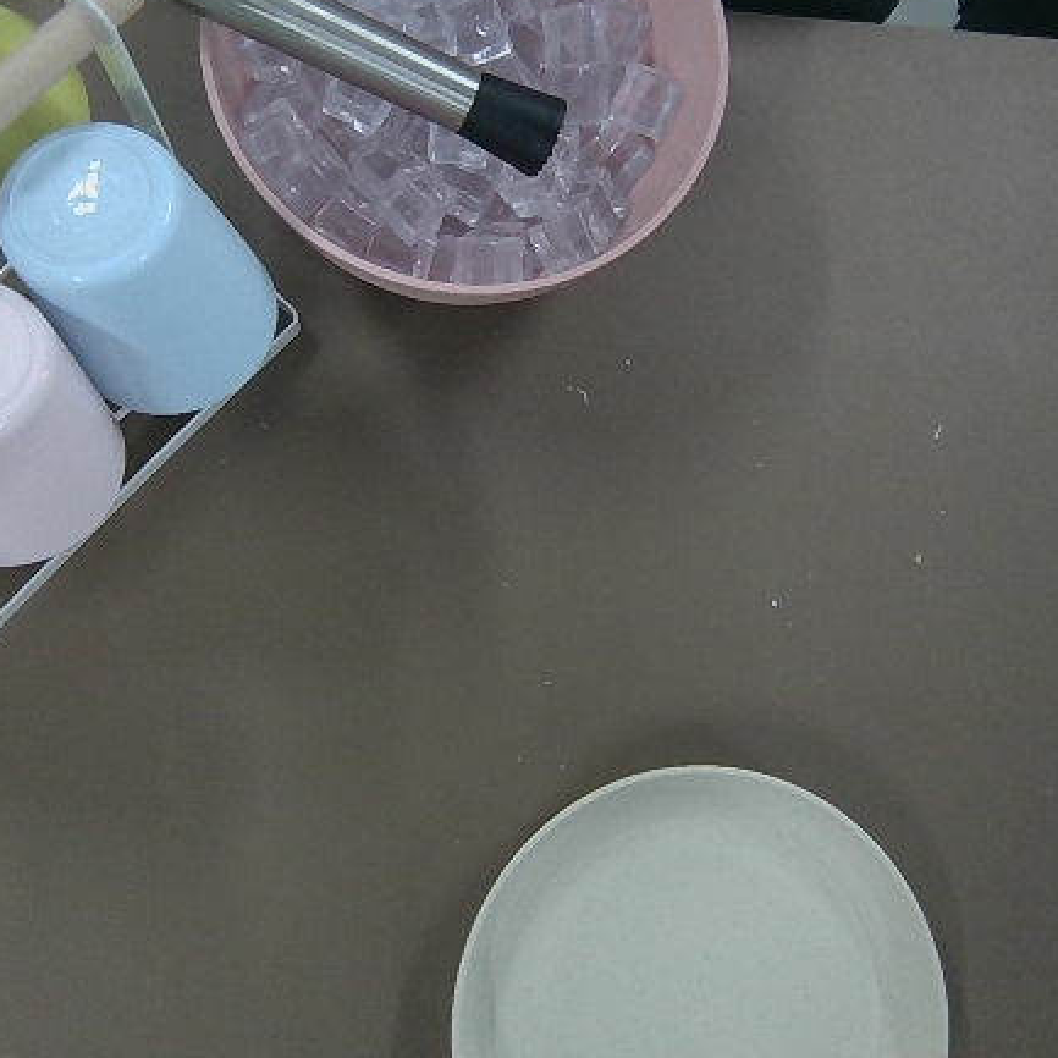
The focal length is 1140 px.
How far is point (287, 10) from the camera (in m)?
0.400
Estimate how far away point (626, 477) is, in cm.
50.1
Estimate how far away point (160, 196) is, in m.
0.332
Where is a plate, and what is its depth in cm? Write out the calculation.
Location: (702, 912)
Edge pixels: (480, 911), (919, 911)
Span in pixels = 919 − 480 = 439 px
True span ≈ 17.9 cm
Depth = focal length × true span / span in pixels = 1140 × 17.9 / 439 = 46.5 cm
